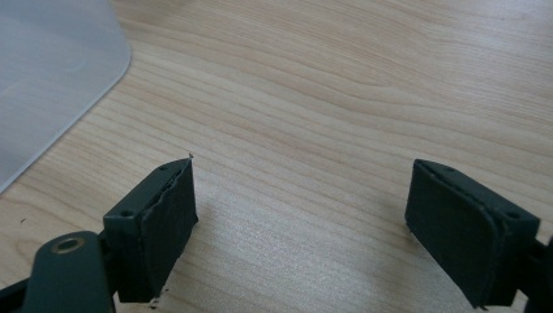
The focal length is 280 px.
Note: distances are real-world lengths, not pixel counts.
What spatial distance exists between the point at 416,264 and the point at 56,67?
184mm

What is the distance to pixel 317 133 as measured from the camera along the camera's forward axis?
126 mm

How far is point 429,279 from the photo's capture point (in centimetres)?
9.5

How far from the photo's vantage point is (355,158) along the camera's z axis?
0.392 feet

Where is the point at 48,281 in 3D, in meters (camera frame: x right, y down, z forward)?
(-0.039, 0.022, 0.049)

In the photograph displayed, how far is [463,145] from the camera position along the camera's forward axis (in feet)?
0.406

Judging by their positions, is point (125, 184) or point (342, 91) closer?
point (125, 184)

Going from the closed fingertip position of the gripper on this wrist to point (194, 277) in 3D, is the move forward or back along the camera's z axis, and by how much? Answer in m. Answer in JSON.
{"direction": "back", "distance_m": 0.018}

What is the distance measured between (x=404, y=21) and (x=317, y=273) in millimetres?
154

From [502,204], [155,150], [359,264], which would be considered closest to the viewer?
[502,204]

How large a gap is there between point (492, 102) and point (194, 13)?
16.8cm

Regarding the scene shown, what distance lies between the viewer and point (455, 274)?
0.226ft

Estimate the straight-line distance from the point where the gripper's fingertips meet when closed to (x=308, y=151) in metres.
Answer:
0.013

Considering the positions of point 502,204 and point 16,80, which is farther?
point 16,80

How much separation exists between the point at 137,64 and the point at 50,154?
0.059m

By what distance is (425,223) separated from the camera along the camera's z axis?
0.079 m

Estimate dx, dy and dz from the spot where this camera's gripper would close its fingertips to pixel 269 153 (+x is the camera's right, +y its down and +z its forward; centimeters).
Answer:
(-1.2, -0.8, 0.7)

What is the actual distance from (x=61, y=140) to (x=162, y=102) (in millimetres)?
45

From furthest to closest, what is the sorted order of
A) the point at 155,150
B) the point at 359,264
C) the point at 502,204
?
the point at 155,150, the point at 359,264, the point at 502,204

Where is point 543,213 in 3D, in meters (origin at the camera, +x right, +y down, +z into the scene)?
(0.103, 0.022, 0.109)

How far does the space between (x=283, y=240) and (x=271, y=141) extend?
43mm

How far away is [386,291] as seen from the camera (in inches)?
3.68

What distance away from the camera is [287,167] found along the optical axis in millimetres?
117

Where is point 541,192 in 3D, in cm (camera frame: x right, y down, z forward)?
(10.7, 1.5, 11.3)

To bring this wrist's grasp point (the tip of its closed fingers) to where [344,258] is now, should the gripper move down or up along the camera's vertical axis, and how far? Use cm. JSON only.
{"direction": "down", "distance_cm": 2.9}

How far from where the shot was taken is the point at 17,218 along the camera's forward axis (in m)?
0.104

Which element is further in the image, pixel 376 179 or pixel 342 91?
pixel 342 91
